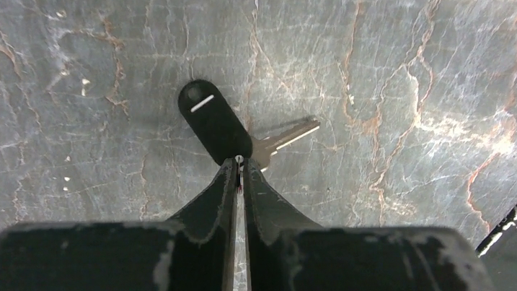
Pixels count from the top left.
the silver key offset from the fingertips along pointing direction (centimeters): 2.1
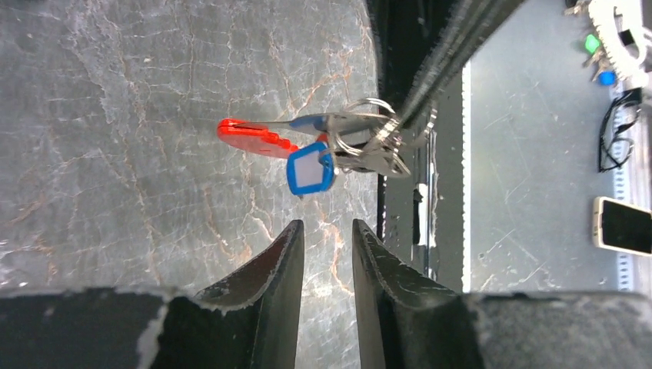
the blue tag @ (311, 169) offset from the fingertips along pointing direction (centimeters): 1.7
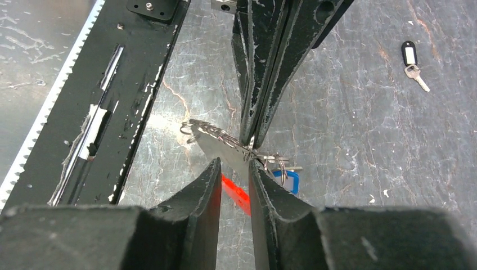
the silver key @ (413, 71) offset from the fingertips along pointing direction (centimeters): 25.7
